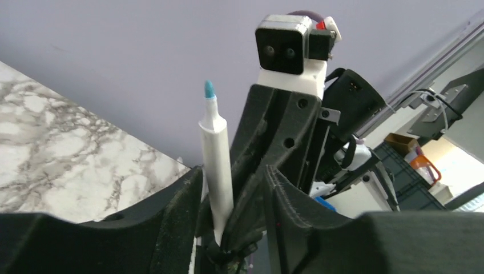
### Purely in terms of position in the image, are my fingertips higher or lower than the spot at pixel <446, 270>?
The fingertips are higher in the image.

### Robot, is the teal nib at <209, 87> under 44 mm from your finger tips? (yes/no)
no

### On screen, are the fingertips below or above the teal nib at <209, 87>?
In the picture, the fingertips are below the teal nib at <209, 87>.

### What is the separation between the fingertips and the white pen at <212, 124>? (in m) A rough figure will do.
I estimate 0.05 m.

